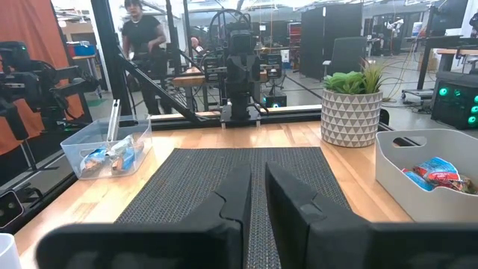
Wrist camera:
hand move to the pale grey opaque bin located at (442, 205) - Right 22.6 cm; down 11.9 cm; forward 13.5 cm
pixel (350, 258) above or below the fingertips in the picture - Below
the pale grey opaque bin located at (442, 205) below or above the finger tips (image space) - Below
